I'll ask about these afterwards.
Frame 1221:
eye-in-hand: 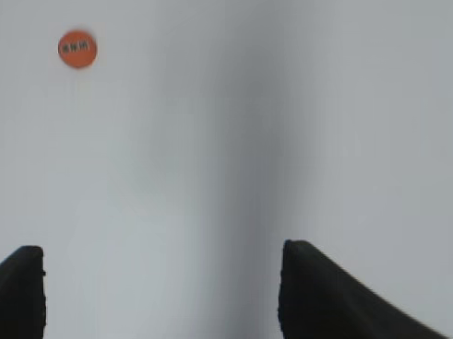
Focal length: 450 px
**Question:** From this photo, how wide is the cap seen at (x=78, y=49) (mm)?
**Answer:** Approximately 32 mm.

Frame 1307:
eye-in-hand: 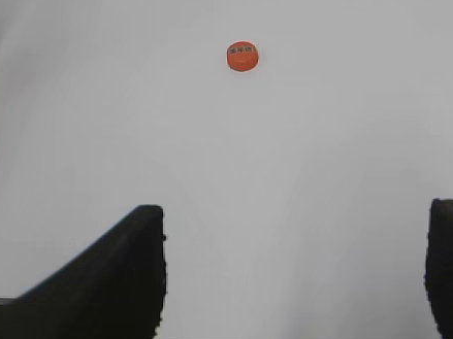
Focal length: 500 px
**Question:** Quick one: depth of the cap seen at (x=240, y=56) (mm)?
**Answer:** Approximately 478 mm.

